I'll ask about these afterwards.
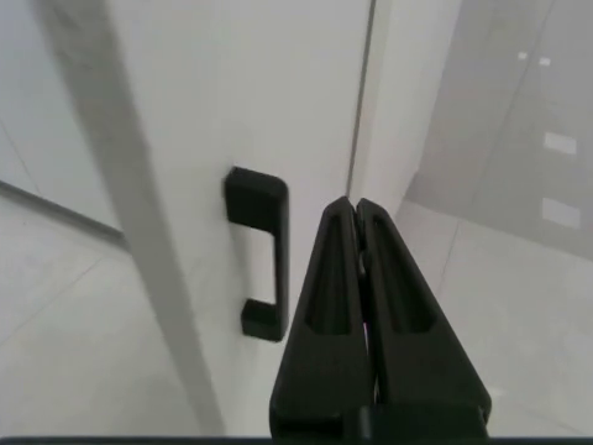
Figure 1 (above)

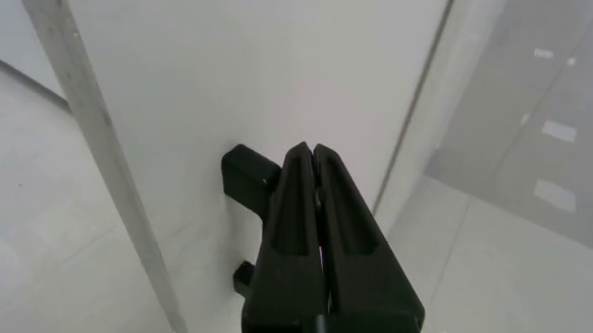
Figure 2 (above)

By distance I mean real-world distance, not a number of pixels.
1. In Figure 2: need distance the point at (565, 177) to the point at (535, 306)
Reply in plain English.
Straight line: 361 mm.
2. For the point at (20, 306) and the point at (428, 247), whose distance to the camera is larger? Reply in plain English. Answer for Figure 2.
I'd go with the point at (428, 247).
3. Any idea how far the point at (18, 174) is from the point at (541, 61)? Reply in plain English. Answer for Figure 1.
Around 1275 mm, point to point.
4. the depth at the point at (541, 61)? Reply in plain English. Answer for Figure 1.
Approximately 815 mm.
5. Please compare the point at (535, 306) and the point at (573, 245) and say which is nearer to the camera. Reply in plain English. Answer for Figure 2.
The point at (535, 306) is the nearer one.
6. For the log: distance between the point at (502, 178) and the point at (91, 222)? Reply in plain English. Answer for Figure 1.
Just about 1080 mm.
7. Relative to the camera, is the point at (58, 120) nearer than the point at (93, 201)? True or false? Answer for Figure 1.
true
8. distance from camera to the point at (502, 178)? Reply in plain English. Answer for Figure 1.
Roughly 1026 mm.
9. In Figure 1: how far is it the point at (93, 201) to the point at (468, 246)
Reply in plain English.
roughly 936 mm
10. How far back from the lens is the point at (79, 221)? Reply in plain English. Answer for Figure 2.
Roughly 866 mm from the viewpoint.
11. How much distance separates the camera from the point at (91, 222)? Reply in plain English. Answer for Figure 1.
Close to 1064 mm.
